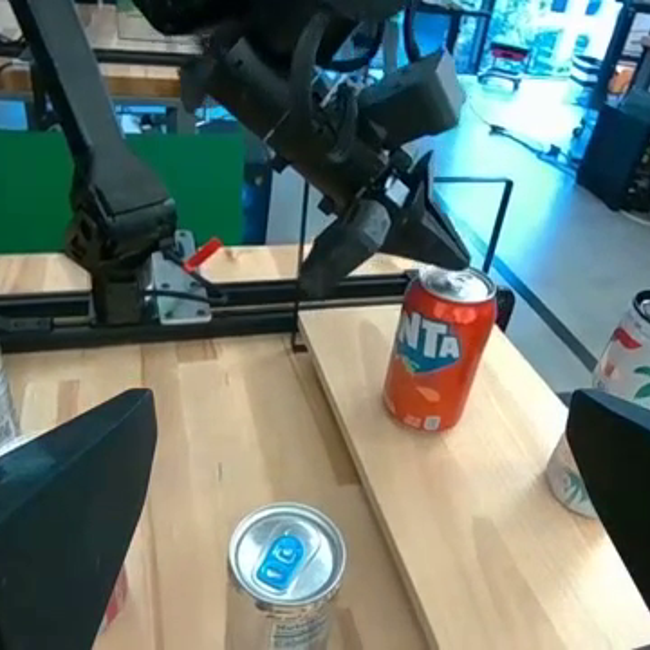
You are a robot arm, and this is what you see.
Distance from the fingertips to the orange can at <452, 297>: 30.1 centimeters.
